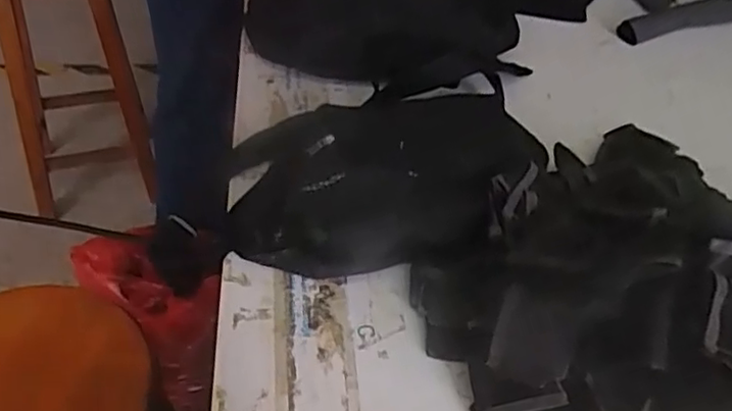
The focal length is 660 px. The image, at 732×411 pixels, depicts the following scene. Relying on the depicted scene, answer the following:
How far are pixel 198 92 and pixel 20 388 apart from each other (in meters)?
0.55

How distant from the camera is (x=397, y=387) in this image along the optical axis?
1.447 ft

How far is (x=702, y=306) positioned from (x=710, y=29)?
19.94 inches

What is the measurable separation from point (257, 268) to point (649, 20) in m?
0.54

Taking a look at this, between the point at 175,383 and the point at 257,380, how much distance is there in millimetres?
807

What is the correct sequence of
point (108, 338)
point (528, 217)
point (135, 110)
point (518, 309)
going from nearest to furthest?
point (518, 309) → point (528, 217) → point (108, 338) → point (135, 110)

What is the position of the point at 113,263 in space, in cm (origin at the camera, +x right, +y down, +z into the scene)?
(-47.1, 10.9, 118.9)

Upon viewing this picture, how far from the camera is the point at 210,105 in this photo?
1.05 metres

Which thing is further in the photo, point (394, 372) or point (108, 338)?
point (108, 338)

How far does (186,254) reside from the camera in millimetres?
529

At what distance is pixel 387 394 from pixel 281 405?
7.0 centimetres

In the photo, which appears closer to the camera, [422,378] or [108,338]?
[422,378]

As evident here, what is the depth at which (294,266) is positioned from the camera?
48.6 centimetres

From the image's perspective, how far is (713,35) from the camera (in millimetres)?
780

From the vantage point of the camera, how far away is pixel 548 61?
0.75 metres

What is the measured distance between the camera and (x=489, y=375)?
0.41 metres

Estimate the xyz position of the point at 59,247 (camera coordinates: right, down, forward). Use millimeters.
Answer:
(-742, 102, 1535)

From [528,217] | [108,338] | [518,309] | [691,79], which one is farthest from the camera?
[691,79]

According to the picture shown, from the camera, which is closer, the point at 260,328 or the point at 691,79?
the point at 260,328

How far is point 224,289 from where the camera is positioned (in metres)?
0.49

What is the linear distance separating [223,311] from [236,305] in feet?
0.04

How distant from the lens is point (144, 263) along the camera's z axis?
1.20 metres

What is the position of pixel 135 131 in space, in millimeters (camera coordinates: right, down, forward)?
(-611, -196, 1699)
